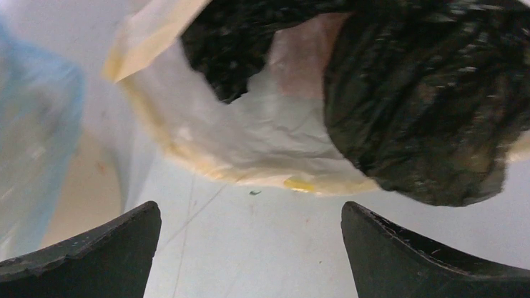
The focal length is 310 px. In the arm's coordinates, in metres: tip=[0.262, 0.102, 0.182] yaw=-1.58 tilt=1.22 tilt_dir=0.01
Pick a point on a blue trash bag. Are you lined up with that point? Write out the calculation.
Blue trash bag: pixel (13, 87)
Where the gripper would land if it went straight down: (257, 243)
Offset right in the picture ≈ -0.300 m
Offset up in the picture ≈ 0.189 m
Picture right, in the arm's axes = (cos(yaw), sin(yaw)) = (cos(-1.58), sin(-1.58)) = (-0.009, -1.000)
Picture up, in the arm's axes = (-sin(yaw), cos(yaw)) = (1.000, -0.009)
Move = offset right × picture right + offset up × picture up = -0.300 × (-0.009, -1.000) + 0.189 × (1.000, -0.009) = (0.192, 0.298) m
Goal = tip + move = (0.262, 0.102) + (0.192, 0.298) = (0.454, 0.400) m
Distance to move = √(0.192² + 0.298²) = 0.354 m
Lined up (within 0.02 m)? 0.354 ≥ 0.02, so no
